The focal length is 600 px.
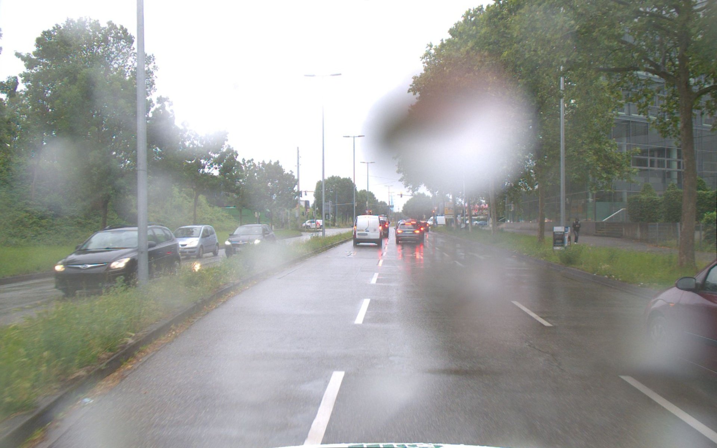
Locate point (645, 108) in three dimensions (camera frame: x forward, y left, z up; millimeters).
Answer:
(18868, -8787, 3338)

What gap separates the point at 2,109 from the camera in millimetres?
19781

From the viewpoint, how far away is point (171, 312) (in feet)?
29.9

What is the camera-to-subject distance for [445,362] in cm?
679

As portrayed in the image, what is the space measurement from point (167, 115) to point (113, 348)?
27061 mm

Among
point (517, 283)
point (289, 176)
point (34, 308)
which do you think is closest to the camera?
point (34, 308)

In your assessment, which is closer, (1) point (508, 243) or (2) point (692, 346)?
(2) point (692, 346)

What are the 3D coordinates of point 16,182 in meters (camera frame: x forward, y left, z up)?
(39.39, 22.72, 2.34)

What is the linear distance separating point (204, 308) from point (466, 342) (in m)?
4.82

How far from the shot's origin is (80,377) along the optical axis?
5.39 meters

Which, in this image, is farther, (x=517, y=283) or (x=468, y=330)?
(x=517, y=283)

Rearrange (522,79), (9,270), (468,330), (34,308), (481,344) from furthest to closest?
(9,270), (522,79), (468,330), (481,344), (34,308)

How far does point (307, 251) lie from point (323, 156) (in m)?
13.4

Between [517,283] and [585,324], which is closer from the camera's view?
[585,324]

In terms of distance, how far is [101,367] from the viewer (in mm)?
5837

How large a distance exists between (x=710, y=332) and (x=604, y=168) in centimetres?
2420

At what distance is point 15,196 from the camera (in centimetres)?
3697

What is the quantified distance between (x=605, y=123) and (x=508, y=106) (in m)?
4.56

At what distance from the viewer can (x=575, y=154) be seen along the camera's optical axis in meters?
27.7

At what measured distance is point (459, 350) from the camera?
24.6 feet

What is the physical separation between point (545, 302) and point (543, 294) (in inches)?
62.6

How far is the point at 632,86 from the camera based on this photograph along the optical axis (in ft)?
59.5

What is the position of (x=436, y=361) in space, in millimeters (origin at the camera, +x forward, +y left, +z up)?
(6828, -814, -1527)
